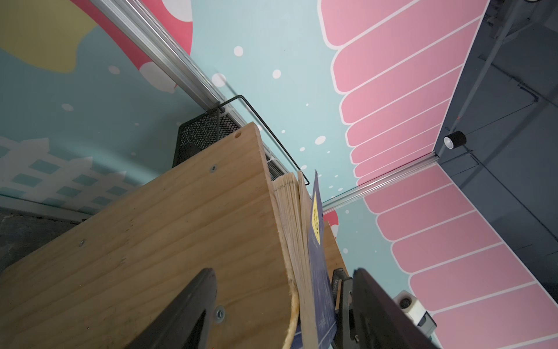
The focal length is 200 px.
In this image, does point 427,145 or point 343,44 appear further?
point 427,145

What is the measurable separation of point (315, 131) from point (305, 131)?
30 mm

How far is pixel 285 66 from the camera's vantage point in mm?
346

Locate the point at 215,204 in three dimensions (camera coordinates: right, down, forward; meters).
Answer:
(-0.066, 0.032, 0.192)

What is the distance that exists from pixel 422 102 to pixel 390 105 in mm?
108

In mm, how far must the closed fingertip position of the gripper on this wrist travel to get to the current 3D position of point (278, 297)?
47

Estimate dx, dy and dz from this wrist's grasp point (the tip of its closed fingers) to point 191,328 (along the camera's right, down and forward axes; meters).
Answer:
(-0.035, 0.007, -0.018)

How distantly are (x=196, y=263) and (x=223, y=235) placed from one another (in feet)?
0.10

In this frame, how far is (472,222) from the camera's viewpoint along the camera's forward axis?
2.143 feet

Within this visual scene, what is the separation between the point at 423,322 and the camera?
271mm

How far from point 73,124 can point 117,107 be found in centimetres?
7.5

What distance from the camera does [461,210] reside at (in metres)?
0.68

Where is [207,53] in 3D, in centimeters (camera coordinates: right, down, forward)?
(-11.3, -16.2, 29.4)

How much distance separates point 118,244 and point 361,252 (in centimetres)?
75.7

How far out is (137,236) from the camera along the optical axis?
21.8cm

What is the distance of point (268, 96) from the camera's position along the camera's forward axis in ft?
1.25

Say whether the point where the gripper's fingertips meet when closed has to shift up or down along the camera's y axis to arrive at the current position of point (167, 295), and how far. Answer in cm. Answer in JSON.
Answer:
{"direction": "down", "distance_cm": 5.1}

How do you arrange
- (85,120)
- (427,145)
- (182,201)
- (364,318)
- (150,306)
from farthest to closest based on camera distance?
1. (427,145)
2. (85,120)
3. (182,201)
4. (150,306)
5. (364,318)

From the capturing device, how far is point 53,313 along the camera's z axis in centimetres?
21.8

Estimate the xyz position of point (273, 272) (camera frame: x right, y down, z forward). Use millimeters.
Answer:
(-7, 69, 139)

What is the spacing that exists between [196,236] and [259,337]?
0.10 m

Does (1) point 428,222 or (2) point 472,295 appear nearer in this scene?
(2) point 472,295

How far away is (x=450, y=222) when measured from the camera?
678 millimetres

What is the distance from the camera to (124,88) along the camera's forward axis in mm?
295

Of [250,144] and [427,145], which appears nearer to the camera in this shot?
[250,144]

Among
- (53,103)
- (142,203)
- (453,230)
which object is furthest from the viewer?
(453,230)

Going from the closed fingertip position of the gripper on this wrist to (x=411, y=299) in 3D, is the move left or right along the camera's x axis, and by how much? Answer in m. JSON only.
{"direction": "right", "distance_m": 0.191}
